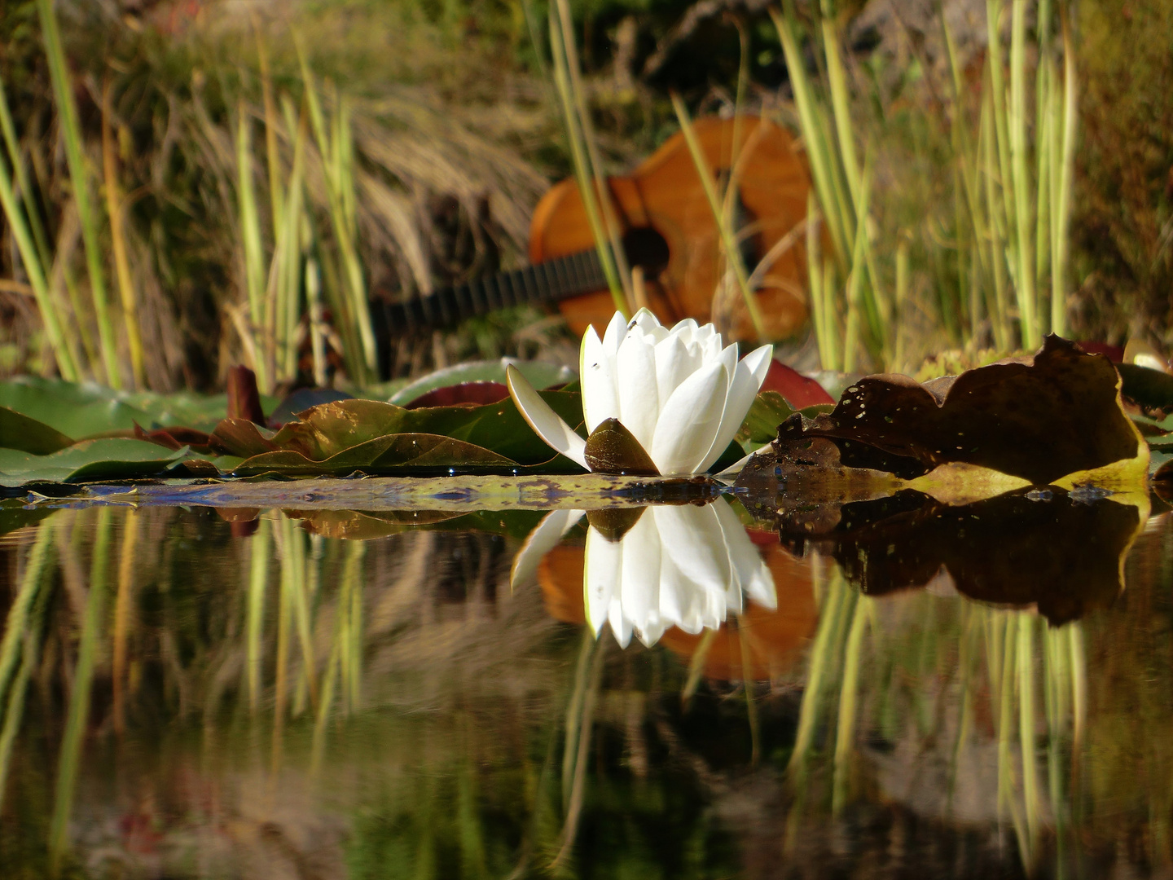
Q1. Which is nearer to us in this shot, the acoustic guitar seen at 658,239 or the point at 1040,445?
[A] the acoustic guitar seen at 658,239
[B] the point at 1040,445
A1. B

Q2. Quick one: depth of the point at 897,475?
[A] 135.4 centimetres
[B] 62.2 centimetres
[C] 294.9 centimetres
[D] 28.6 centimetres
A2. B

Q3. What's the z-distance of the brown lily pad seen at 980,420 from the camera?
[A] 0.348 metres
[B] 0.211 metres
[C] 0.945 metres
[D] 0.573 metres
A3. D

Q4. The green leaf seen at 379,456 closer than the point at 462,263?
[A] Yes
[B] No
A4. A

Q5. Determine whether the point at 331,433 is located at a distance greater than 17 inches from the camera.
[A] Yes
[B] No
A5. A

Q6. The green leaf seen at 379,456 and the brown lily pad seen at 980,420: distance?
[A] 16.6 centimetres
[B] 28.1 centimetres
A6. B

